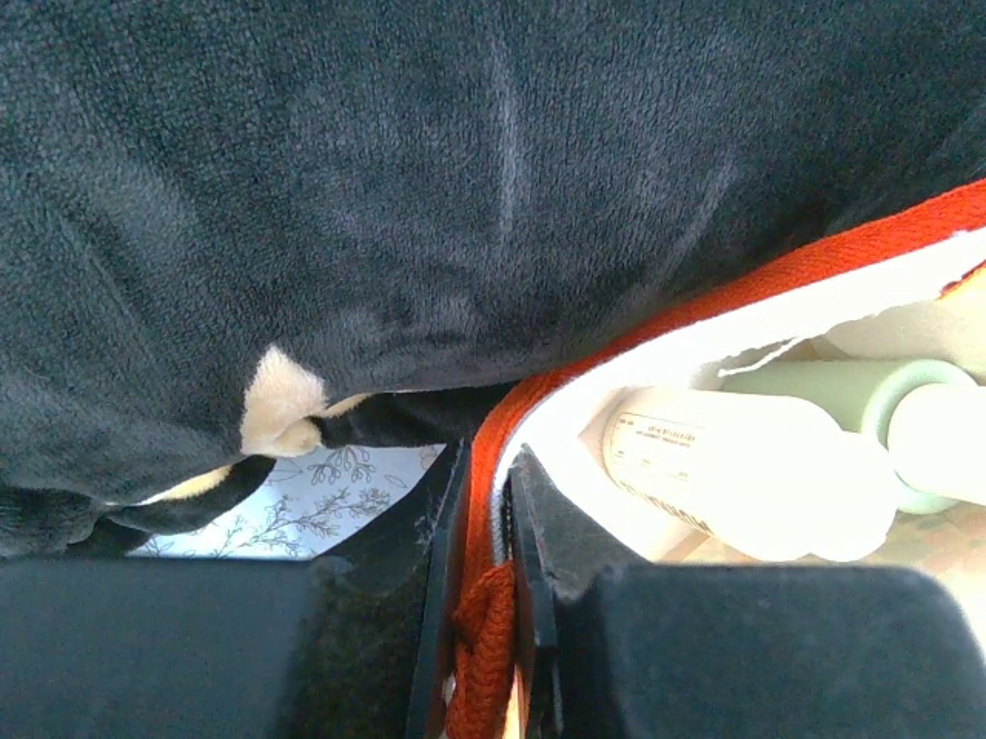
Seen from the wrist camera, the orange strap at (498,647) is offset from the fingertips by 0.4 centimetres right.
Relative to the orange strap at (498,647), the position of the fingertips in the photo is higher.
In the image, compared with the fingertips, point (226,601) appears lower.
